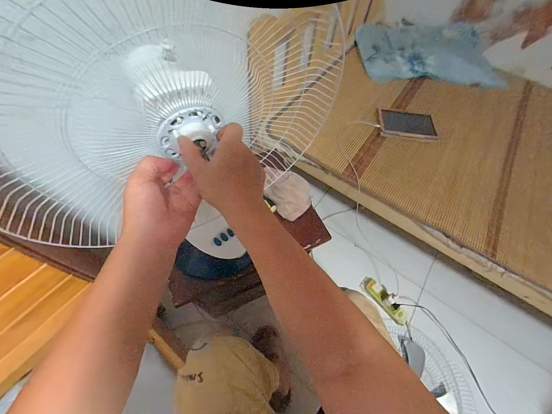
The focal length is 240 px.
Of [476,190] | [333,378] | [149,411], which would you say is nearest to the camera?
[333,378]

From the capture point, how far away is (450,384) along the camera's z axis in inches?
32.65

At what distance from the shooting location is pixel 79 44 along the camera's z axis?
0.188m

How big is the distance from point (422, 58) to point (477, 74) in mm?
276

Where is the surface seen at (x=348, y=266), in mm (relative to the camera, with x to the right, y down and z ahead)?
(343, 278, 1124)

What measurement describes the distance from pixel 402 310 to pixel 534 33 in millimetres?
1336

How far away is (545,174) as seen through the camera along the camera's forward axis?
671mm

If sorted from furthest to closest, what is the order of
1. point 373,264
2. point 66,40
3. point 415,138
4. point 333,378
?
point 373,264 > point 415,138 > point 333,378 > point 66,40

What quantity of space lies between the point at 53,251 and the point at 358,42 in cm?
147.4

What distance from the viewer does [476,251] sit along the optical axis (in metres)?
0.725

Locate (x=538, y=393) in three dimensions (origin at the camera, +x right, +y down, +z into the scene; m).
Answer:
(1.034, 0.733, 0.943)

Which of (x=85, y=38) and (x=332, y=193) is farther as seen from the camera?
(x=332, y=193)

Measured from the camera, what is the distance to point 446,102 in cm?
105.5

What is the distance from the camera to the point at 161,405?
49.2 cm

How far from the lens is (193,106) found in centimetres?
28.3

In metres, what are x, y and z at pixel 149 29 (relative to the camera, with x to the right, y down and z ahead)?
(-0.109, -0.153, 0.206)

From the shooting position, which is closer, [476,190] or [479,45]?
[476,190]

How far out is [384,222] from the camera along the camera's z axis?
1.053 meters

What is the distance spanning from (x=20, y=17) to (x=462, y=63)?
5.500ft

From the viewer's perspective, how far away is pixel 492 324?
0.984m

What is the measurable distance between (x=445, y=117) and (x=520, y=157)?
0.330 meters

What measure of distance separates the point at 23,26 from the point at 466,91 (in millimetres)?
1438
